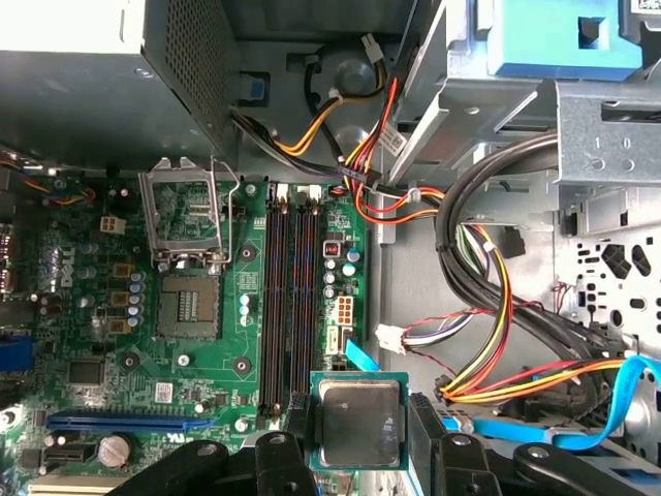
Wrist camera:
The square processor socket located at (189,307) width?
1.5 inches.
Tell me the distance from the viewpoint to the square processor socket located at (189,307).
10.7 inches.
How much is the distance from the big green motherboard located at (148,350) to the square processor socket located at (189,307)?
1.6 inches.
